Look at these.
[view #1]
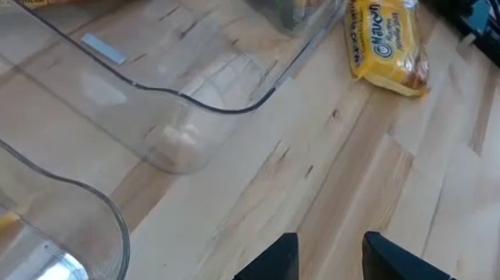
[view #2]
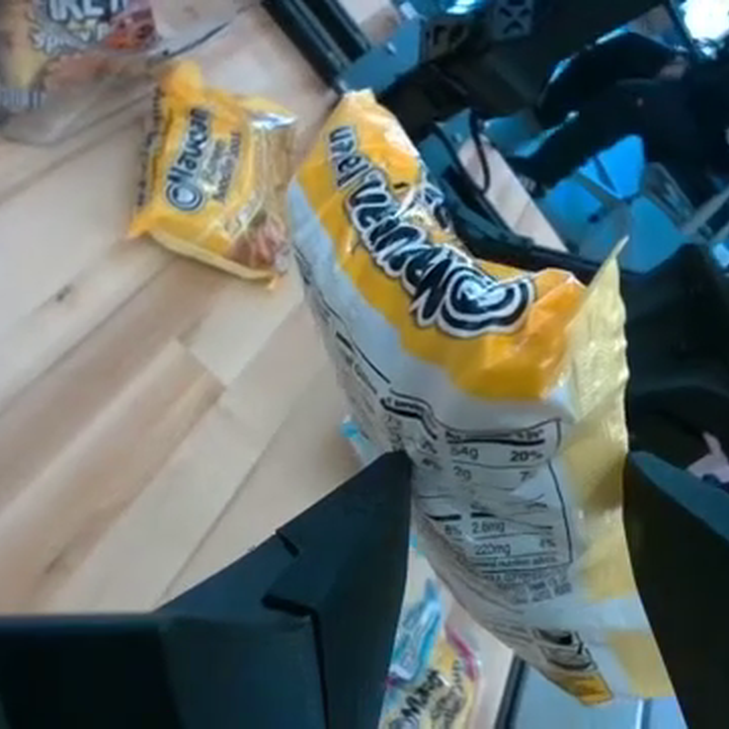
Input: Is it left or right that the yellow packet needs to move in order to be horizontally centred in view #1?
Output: left
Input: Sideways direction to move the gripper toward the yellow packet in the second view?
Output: left
